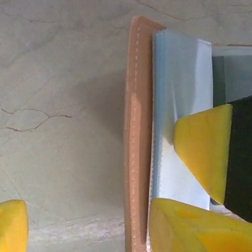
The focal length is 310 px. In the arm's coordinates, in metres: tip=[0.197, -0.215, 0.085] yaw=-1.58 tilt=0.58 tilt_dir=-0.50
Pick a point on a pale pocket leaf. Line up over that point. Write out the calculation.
Pale pocket leaf: pixel (179, 91)
Where the gripper would land: (48, 174)
Error right in the picture ≈ 0.052 m
Error up in the picture ≈ 0.041 m
Picture right, in the arm's axes = (cos(yaw), sin(yaw)) = (cos(-1.58), sin(-1.58)) = (-0.009, -1.000)
Picture up, in the arm's axes = (-sin(yaw), cos(yaw)) = (1.000, -0.009)
Move = error right × picture right + error up × picture up = 0.052 × (-0.009, -1.000) + 0.041 × (1.000, -0.009) = (0.041, -0.052) m
Goal = tip + move = (0.197, -0.215) + (0.041, -0.052) = (0.238, -0.267) m
Length of the move = √(0.041² + (-0.052)²) = 0.066 m
Lined up to begin with (within 0.02 m)? 0.066 ≥ 0.02, so no
